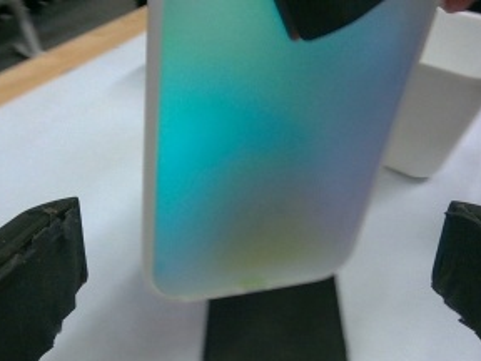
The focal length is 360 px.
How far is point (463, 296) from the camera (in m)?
0.08
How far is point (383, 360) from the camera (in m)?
0.20
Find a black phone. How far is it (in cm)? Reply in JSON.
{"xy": [276, 343], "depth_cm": 19.5}
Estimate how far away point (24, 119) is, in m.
0.34
